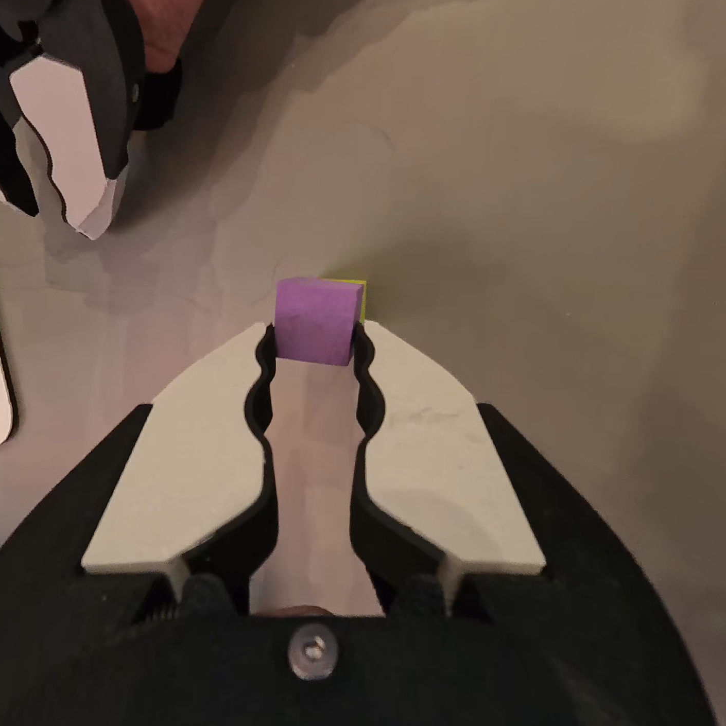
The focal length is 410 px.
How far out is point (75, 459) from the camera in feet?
0.78

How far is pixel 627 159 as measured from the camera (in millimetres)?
181

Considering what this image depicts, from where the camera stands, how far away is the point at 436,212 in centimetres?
19.1

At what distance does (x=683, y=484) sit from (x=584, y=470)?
4.3 centimetres

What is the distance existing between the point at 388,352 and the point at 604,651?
0.07 meters

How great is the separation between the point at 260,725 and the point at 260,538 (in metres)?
0.03

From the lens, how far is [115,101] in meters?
0.12

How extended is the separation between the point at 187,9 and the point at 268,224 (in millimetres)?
83

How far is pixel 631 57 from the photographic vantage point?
6.80 inches

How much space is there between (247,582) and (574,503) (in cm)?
23.1

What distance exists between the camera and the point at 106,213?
6.75 inches

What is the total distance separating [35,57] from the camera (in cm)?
11.7

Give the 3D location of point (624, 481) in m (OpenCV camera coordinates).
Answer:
(0.122, 0.057, 0.215)

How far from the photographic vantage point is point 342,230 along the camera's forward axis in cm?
19.5

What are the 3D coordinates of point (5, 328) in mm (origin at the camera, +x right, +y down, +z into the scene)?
(-210, -20, 219)

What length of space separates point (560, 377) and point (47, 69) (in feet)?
0.75

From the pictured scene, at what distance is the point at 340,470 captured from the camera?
0.23m

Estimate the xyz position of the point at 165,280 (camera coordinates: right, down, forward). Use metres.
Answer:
(-0.105, -0.043, 0.206)
